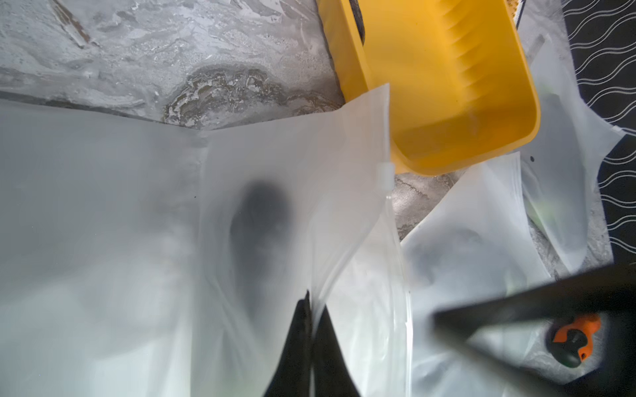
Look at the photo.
- How far would I have to move to get from the desk at (172, 51) to the yellow tray at (447, 85) in a straight line?
- About 35.5 cm
- Depth of the yellow tray at (447, 85) from the viewer?
- About 33.0 cm
- Straight-line distance, the spot at (278, 31) to the spot at (63, 100)?
- About 20.6 cm
- How far back from the lens is the desk at (172, 51)?
- About 21.4 cm
- Checking: how far is the spot at (415, 80) from my camera right now?
- About 31.0 cm
- Between the spot at (278, 31) and the spot at (63, 100), which is further from where the shot was taken?
- The spot at (278, 31)
- From where the camera stands, is the spot at (296, 57) or the spot at (392, 64) closer?
- The spot at (296, 57)
